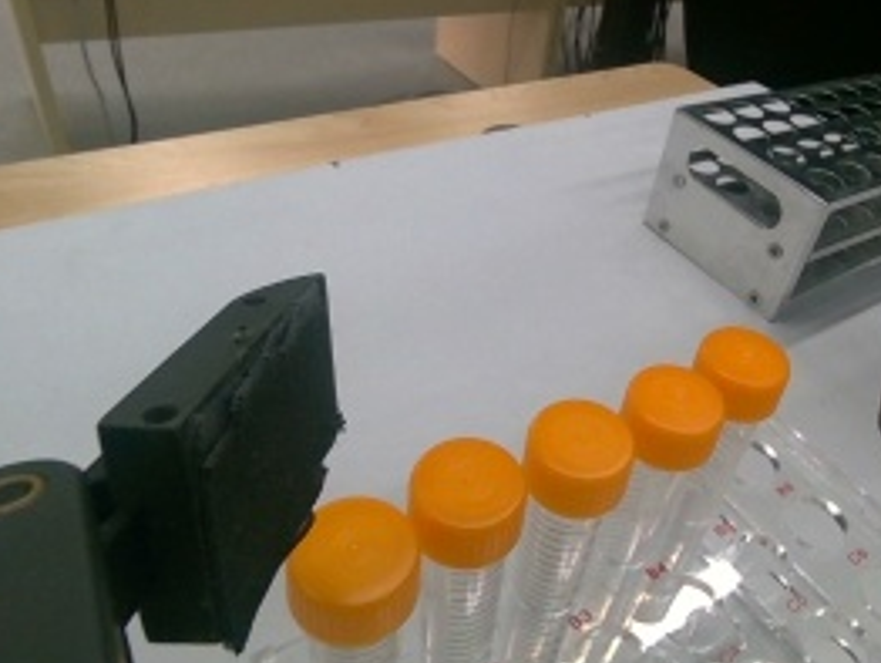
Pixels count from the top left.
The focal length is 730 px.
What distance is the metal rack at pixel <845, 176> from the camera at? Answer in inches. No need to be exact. It's roughly 14 in from the lens.
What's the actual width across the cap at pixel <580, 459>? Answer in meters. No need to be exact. I'd estimate 0.02 m.
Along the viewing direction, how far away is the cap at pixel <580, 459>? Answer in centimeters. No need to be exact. 13 cm or so.
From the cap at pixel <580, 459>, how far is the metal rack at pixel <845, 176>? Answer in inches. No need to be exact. I'd say 11 in.
